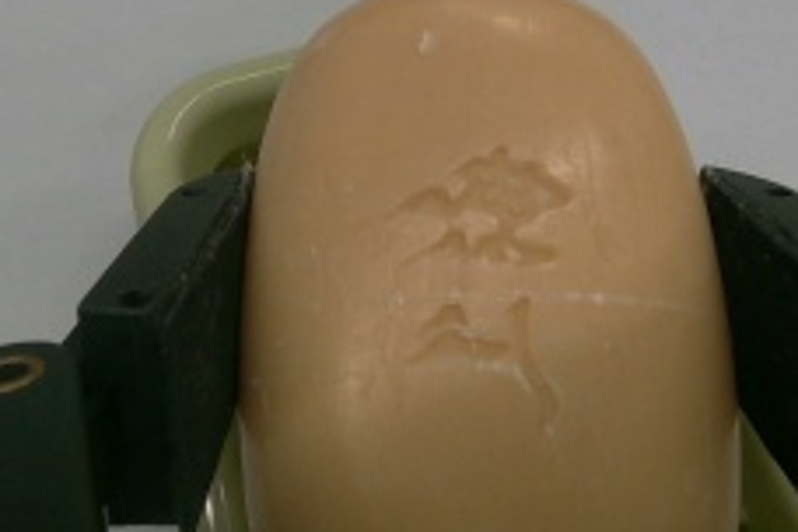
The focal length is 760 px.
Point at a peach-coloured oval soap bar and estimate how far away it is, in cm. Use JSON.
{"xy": [491, 393], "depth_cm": 7.2}
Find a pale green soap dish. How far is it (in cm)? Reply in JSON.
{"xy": [201, 131], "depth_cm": 13.2}
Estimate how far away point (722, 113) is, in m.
0.171
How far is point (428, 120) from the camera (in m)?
0.084
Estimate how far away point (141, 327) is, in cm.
6.6
